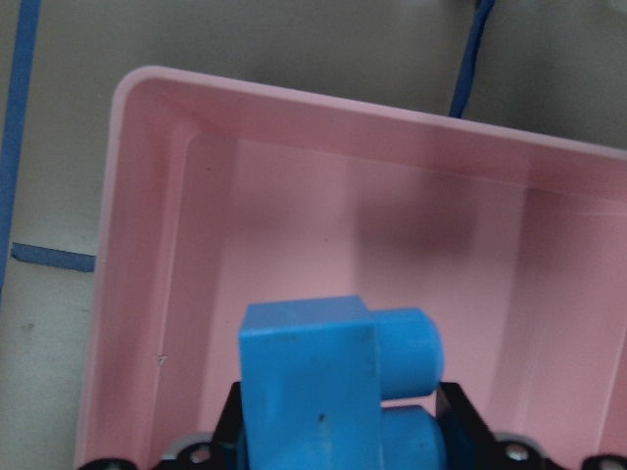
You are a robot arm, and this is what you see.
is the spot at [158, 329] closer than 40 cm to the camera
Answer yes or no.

yes

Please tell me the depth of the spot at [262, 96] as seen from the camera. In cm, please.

17 cm

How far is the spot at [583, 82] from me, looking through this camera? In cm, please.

30 cm

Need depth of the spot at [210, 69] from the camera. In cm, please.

27 cm

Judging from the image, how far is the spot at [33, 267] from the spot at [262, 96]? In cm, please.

19 cm

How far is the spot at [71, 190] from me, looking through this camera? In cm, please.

27 cm

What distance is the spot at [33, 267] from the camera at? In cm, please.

27 cm

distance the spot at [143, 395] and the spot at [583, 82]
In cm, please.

34 cm

